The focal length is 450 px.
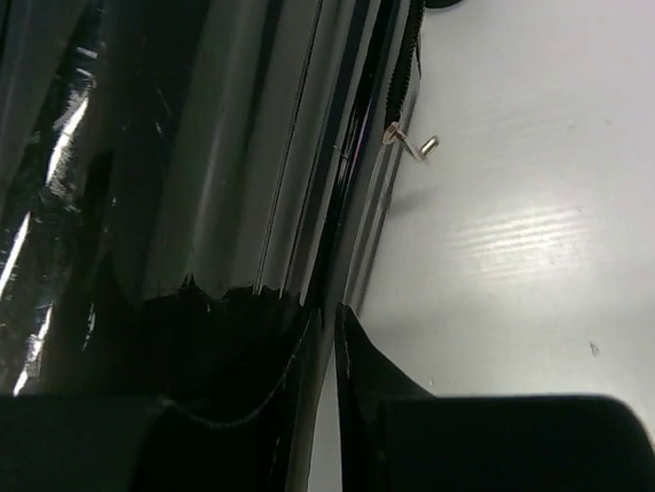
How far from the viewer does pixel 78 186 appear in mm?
87

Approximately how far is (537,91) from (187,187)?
0.780ft

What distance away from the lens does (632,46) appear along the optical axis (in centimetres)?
24.5

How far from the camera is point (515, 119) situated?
0.259 metres

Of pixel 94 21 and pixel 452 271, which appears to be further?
pixel 452 271

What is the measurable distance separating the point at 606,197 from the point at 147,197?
24.3 cm

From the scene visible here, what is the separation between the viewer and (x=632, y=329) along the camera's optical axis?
22.8 centimetres

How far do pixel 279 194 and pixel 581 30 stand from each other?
239 mm

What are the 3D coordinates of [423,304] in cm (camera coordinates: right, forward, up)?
(5.6, 26.3, -3.5)

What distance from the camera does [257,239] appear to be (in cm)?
10.9

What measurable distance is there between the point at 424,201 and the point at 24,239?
0.219m

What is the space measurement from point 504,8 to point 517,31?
0.017 meters

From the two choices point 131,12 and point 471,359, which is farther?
point 471,359

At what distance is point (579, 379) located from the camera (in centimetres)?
23.3

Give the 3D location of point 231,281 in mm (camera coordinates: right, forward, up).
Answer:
(-22, 102, -8)

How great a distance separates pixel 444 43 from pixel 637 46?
0.350 feet

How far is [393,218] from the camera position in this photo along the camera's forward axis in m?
0.276

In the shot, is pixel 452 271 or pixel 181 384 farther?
pixel 452 271

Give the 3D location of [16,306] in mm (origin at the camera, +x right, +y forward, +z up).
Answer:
(-61, 87, -12)

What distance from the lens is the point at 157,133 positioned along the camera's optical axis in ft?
0.293

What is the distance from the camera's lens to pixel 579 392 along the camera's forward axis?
22.9 cm
